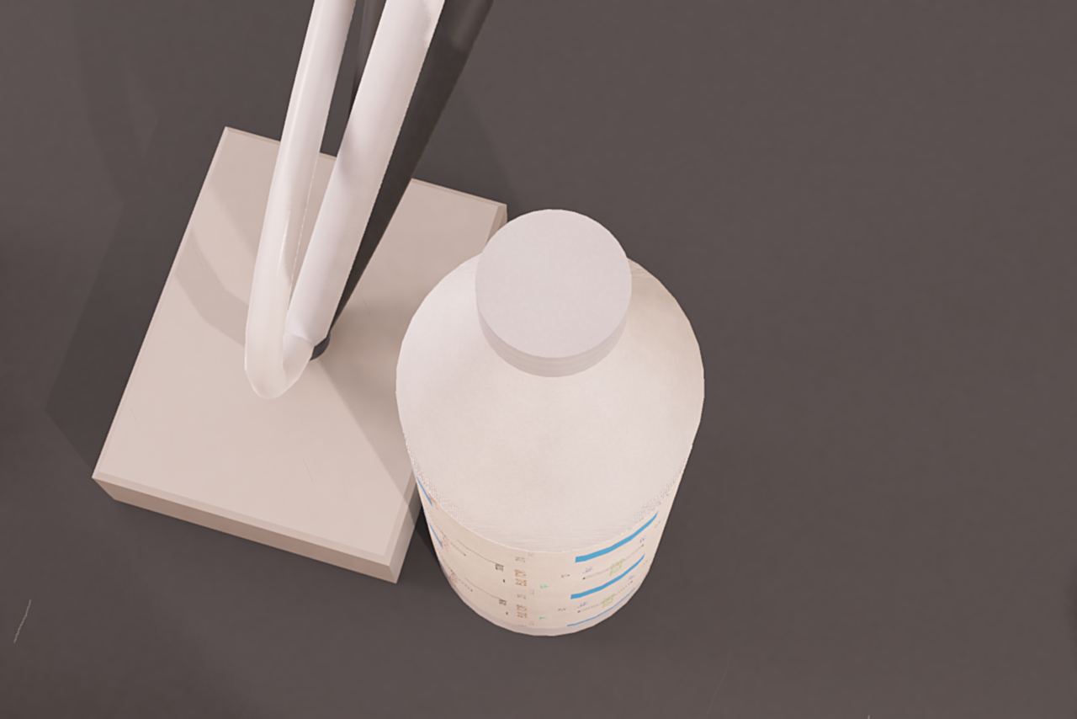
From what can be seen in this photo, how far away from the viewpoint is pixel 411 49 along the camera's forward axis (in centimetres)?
43.8

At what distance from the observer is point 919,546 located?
1.804ft

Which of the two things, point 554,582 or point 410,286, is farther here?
point 410,286

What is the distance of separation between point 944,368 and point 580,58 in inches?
6.22

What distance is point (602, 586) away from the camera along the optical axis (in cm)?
47.7

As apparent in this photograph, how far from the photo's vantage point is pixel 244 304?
538 mm

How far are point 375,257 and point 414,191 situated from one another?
0.96 inches

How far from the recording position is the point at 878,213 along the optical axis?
1.910 ft

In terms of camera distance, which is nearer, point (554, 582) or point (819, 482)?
point (554, 582)

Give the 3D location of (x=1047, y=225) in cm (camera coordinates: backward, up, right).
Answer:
(-58.1, 4.4, 16.6)

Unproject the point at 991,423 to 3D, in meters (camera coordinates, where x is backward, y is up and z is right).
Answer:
(-0.561, -0.020, 0.142)

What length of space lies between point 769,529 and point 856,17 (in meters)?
0.180

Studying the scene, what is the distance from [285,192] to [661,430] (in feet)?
0.418

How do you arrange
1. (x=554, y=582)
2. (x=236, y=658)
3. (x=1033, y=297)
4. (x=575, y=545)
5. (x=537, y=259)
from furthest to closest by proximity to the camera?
1. (x=1033, y=297)
2. (x=236, y=658)
3. (x=554, y=582)
4. (x=575, y=545)
5. (x=537, y=259)

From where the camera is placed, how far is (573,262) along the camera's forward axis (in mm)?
342

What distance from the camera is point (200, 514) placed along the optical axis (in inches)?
20.86

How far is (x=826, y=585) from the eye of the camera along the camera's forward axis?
546 millimetres
